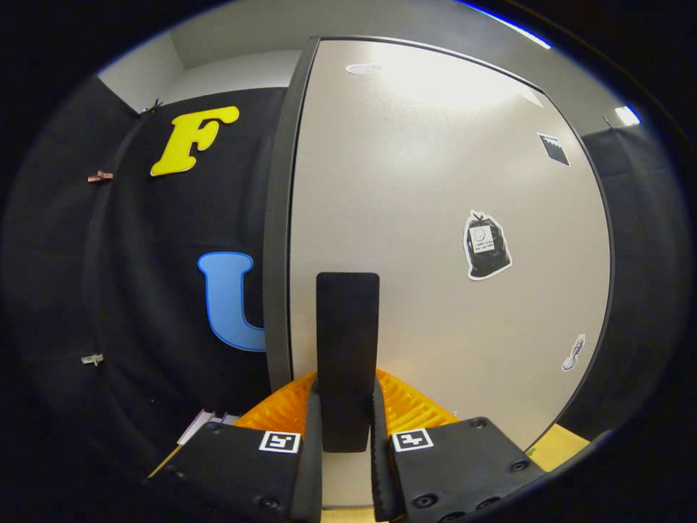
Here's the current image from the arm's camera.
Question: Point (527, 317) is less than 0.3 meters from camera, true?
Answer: Yep

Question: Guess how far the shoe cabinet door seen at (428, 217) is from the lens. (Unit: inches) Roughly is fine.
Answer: Approximately 6 inches

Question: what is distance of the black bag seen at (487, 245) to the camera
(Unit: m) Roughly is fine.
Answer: Approximately 0.15 meters

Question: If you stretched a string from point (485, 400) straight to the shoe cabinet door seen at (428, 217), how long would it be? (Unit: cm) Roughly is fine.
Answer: Approximately 19 centimeters

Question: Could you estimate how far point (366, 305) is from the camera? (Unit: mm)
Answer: Approximately 107 millimeters

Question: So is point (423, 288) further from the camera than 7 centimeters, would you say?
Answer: Yep

